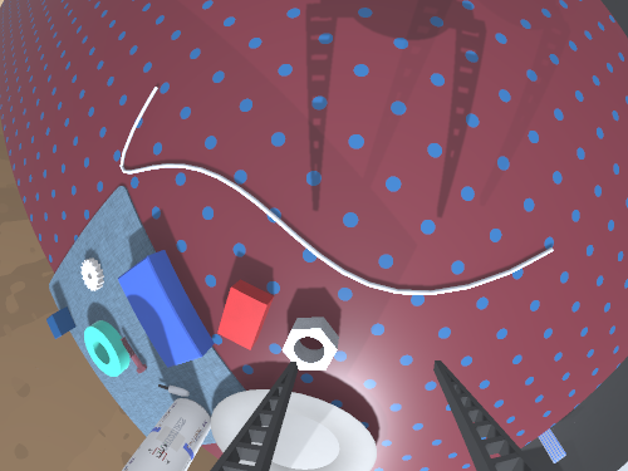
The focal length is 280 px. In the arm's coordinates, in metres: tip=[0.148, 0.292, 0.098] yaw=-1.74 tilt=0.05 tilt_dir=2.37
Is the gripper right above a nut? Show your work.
Nut: at (309, 354)
Where the gripper would land: (365, 319)
Error right in the image ≈ -0.047 m
Error up in the image ≈ -0.030 m
Image right, in the arm's axes = (cos(yaw), sin(yaw)) = (cos(-1.74), sin(-1.74)) = (-0.168, -0.986)
Image up, in the arm's axes = (-sin(yaw), cos(yaw)) = (0.986, -0.168)
Move = error right × image right + error up × image up = -0.047 × (-0.168, -0.986) + (-0.030) × (0.986, -0.168) = (-0.022, 0.051) m
Goal = tip + move = (0.148, 0.292) + (-0.022, 0.051) = (0.126, 0.343) m
Distance to move = √((-0.022)² + 0.051²) = 0.056 m
Lined up (within 0.02 m)? 0.056 ≥ 0.02, so no
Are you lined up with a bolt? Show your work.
Bolt: at (135, 357)
Where the gripper would land: (365, 319)
Error right in the image ≈ -0.254 m
Error up in the image ≈ -0.062 m
Image right, in the arm's axes = (cos(yaw), sin(yaw)) = (cos(-1.74), sin(-1.74)) = (-0.168, -0.986)
Image up, in the arm's axes = (-sin(yaw), cos(yaw)) = (0.986, -0.168)
Move = error right × image right + error up × image up = -0.254 × (-0.168, -0.986) + (-0.062) × (0.986, -0.168) = (-0.018, 0.261) m
Goal = tip + move = (0.148, 0.292) + (-0.018, 0.261) = (0.130, 0.553) m
Distance to move = √((-0.018)² + 0.261²) = 0.262 m
Lined up (within 0.02 m)? 0.262 ≥ 0.02, so no
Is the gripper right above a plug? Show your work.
Plug: at (176, 389)
Where the gripper would land: (365, 319)
Error right in the image ≈ -0.204 m
Error up in the image ≈ -0.097 m
Image right, in the arm's axes = (cos(yaw), sin(yaw)) = (cos(-1.74), sin(-1.74)) = (-0.168, -0.986)
Image up, in the arm's axes = (-sin(yaw), cos(yaw)) = (0.986, -0.168)
Move = error right × image right + error up × image up = -0.204 × (-0.168, -0.986) + (-0.097) × (0.986, -0.168) = (-0.061, 0.217) m
Goal = tip + move = (0.148, 0.292) + (-0.061, 0.217) = (0.087, 0.509) m
Distance to move = √((-0.061)² + 0.217²) = 0.225 m
Lined up (within 0.02 m)? 0.225 ≥ 0.02, so no
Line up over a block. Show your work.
Block: at (244, 314)
Where the gripper would land: (365, 319)
Error right in the image ≈ -0.095 m
Error up in the image ≈ 0.010 m
Image right, in the arm's axes = (cos(yaw), sin(yaw)) = (cos(-1.74), sin(-1.74)) = (-0.168, -0.986)
Image up, in the arm's axes = (-sin(yaw), cos(yaw)) = (0.986, -0.168)
Move = error right × image right + error up × image up = -0.095 × (-0.168, -0.986) + 0.010 × (0.986, -0.168) = (0.026, 0.092) m
Goal = tip + move = (0.148, 0.292) + (0.026, 0.092) = (0.174, 0.384) m
Distance to move = √(0.026² + 0.092²) = 0.096 m
Already lined up (within 0.02 m)? 0.096 ≥ 0.02, so no
